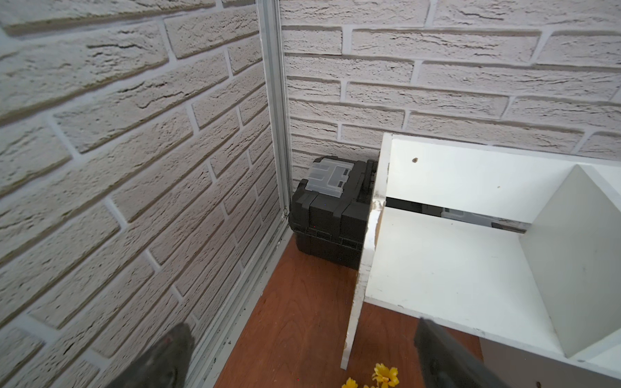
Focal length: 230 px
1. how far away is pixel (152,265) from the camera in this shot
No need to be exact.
Approximately 34 cm.
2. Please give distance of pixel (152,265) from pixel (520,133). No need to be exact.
Approximately 70 cm.
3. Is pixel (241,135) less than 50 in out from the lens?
Yes.
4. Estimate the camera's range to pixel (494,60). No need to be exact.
Approximately 42 cm.
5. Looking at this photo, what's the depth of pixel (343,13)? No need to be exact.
Approximately 46 cm.
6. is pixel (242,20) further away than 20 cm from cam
Yes.
